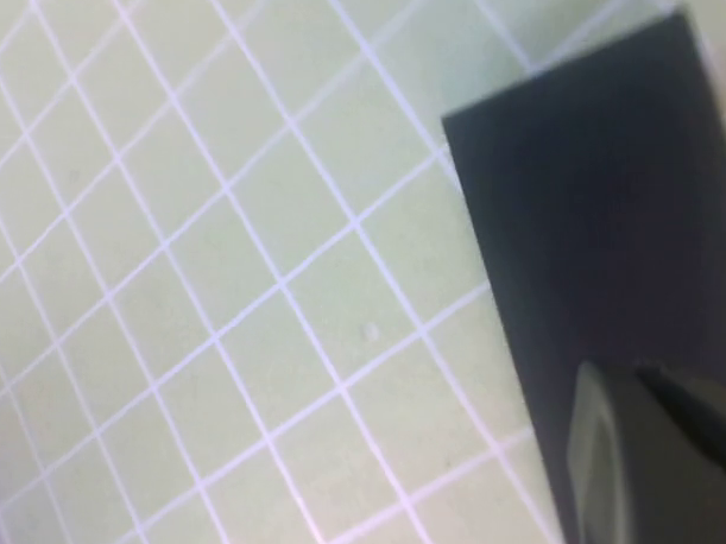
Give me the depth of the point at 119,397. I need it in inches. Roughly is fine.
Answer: 13 in
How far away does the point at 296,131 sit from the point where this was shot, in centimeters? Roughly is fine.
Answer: 30 cm
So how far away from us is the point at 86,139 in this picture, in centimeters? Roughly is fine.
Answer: 35 cm
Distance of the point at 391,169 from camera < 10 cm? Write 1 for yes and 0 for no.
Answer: 0
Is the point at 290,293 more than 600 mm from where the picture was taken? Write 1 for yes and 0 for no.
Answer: 0
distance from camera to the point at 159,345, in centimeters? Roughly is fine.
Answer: 32 cm
